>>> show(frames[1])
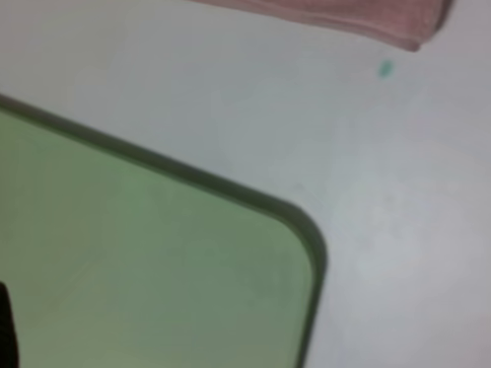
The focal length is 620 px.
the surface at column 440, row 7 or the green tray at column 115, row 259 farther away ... The green tray at column 115, row 259.
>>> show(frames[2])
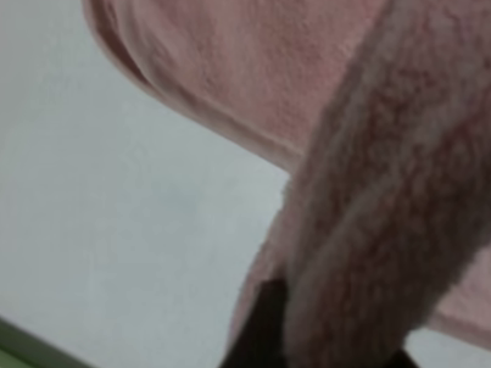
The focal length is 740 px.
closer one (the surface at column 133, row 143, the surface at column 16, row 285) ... The surface at column 133, row 143.
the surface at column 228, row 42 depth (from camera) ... 8.7in.
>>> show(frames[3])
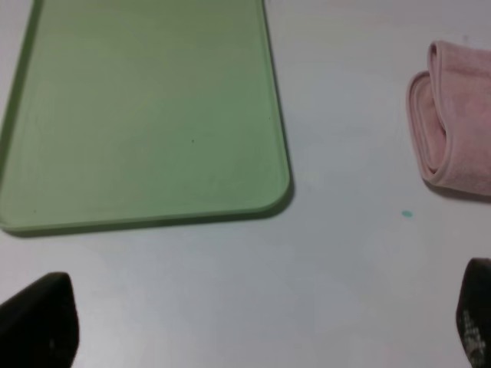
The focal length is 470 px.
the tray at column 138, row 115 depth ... 18.2in.
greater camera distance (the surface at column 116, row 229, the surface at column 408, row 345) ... The surface at column 116, row 229.
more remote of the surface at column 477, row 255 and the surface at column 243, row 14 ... The surface at column 243, row 14.
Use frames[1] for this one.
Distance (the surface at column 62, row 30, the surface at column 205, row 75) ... 4.8in.
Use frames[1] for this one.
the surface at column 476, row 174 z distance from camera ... 12.6in.
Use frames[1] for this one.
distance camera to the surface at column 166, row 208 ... 16.7in.
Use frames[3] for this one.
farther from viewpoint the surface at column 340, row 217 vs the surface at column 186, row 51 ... The surface at column 186, row 51.
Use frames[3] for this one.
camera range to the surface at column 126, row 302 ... 14.2in.
